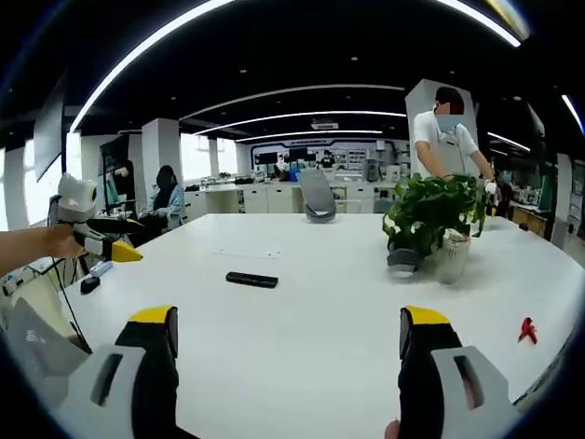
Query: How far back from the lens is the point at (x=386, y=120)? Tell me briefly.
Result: Estimated at 4.22 m.
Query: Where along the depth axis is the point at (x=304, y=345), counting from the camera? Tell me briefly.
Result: Maybe 0.30 m.
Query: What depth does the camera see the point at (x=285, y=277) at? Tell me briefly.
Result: 0.53 m, roughly.
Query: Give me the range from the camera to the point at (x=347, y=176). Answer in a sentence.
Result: The camera is 3.00 m from the point at (x=347, y=176).
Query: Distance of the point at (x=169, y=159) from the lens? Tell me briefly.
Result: Close to 3.60 m.
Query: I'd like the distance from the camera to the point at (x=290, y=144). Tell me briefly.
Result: Approximately 5.04 m.
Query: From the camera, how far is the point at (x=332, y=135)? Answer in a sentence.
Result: I'd say 4.92 m.
